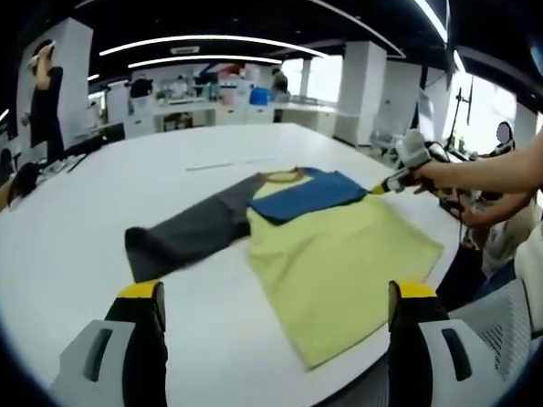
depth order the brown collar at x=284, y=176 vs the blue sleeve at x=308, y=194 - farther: The brown collar
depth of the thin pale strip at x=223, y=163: 22.0 inches
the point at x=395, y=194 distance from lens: 19.2 inches
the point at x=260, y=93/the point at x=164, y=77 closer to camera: The point at x=260, y=93
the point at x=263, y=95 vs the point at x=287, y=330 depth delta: 83.2 inches
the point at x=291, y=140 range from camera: 33.2 inches
